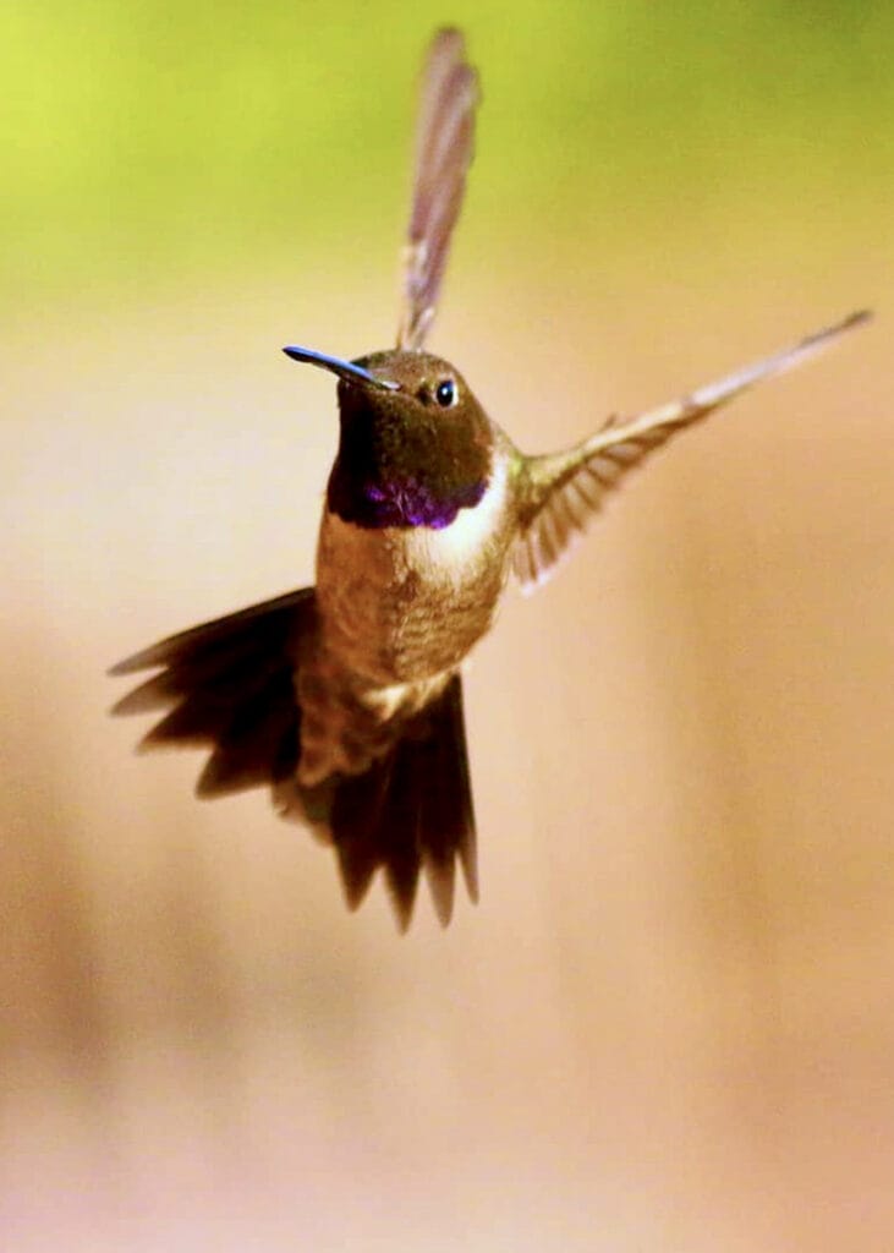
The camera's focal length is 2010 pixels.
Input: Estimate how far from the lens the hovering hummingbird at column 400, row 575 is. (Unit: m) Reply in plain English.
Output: The hovering hummingbird at column 400, row 575 sits about 0.199 meters away.
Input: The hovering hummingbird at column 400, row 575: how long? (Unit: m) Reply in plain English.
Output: About 0.086 meters.
